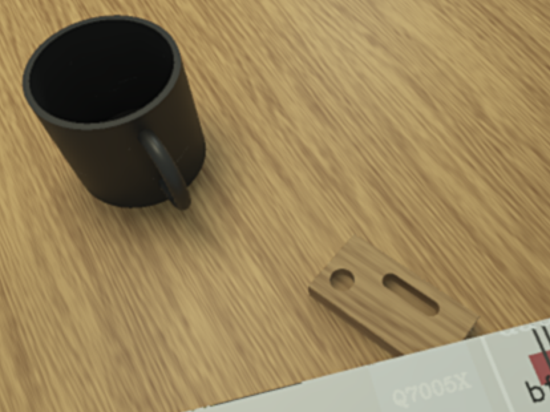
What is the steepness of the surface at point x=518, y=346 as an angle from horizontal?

0 deg

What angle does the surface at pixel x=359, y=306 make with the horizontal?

0 deg

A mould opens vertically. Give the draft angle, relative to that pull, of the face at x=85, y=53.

0 deg

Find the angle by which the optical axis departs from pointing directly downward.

33 deg

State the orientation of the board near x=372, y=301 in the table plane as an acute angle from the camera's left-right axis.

41 deg

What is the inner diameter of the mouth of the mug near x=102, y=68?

83 millimetres

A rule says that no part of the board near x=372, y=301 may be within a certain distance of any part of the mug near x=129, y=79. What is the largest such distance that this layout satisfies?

86 millimetres

